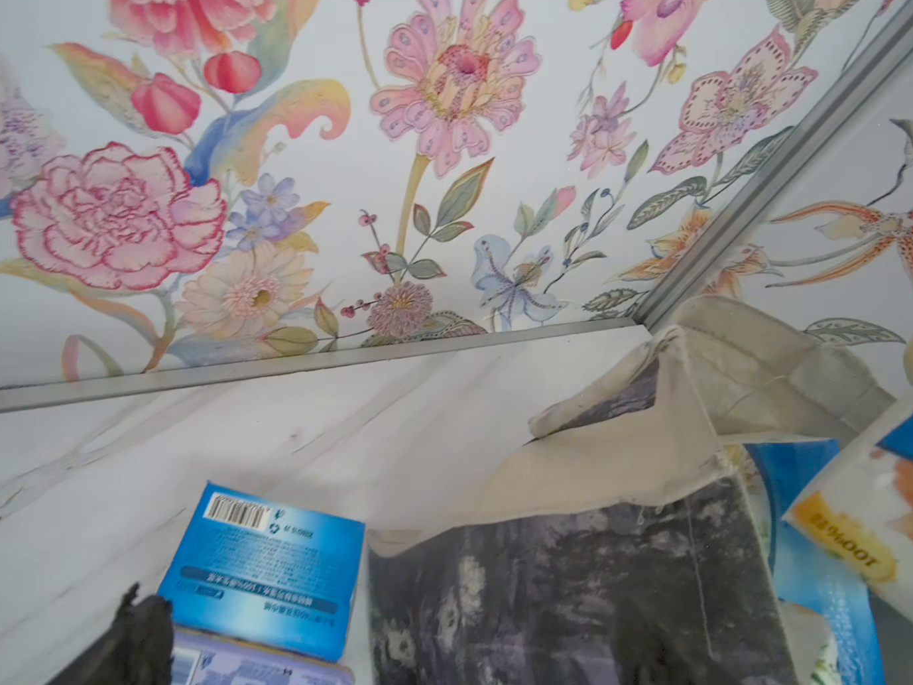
What's the camera's distance to the barcoded pack at pixel (260, 579) (cm)? Answer in JSON.
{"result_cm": 31.7}
How much lateral travel brings the tool tip in line with the barcoded pack at pixel (260, 579) (cm)? Answer in JSON. Use signs: + is right.
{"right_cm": -9.5}
